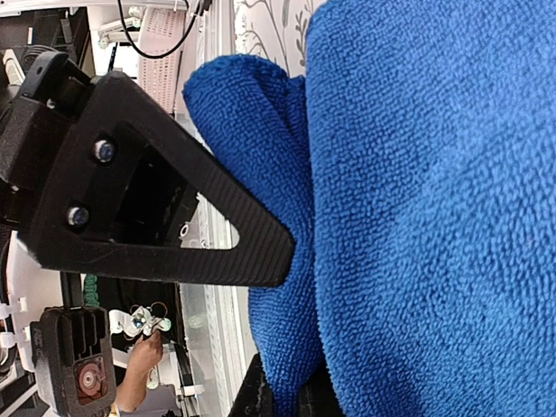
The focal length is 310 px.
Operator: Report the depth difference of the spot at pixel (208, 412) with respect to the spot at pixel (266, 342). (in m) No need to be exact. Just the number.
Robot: 0.35
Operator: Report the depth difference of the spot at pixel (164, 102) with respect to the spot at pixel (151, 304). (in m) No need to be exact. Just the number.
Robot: -0.13
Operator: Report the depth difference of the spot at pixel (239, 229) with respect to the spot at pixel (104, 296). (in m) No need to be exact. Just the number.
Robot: -0.82
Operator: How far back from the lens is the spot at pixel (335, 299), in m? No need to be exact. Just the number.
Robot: 0.06
